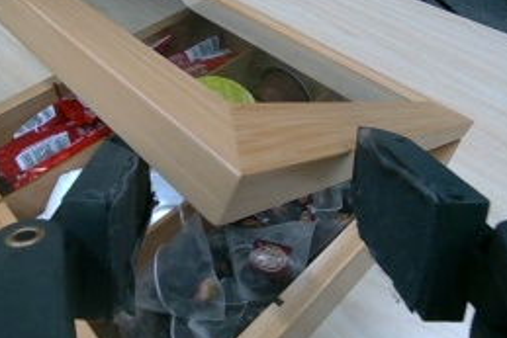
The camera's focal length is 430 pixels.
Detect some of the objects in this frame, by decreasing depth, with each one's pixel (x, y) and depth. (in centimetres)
red snack packet: [49, 116], 28.8 cm
red snack packet: [73, 110], 26.9 cm
red snack packet: [98, 131], 26.2 cm
clear plastic packet: [331, 198], 24.6 cm
clear plastic packet: [288, 211], 24.0 cm
clear plastic packet: [329, 225], 23.8 cm
clear plastic packet: [216, 239], 23.6 cm
clear plastic packet: [181, 280], 21.4 cm
clear plastic packet: [267, 260], 21.4 cm

